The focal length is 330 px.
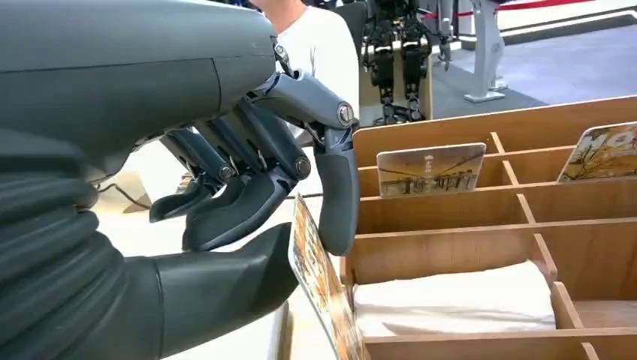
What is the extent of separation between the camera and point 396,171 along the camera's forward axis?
0.184 m

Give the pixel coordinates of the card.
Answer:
(318, 281)

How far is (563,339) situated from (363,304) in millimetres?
85

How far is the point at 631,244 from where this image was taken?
0.535 ft

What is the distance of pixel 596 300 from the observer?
18.2 centimetres

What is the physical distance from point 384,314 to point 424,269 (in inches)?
1.40

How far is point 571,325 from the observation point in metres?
0.136

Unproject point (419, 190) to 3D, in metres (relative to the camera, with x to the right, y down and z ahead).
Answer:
(0.061, 0.005, 0.197)

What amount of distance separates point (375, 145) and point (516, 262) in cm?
11.1

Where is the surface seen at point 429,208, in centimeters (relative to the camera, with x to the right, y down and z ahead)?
(6.8, 1.6, 19.9)

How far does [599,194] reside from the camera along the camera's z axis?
17.8 cm

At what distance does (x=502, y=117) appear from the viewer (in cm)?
21.6

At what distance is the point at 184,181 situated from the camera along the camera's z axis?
580mm

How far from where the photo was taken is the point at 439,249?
0.179 m

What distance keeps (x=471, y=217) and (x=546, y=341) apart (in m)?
0.078
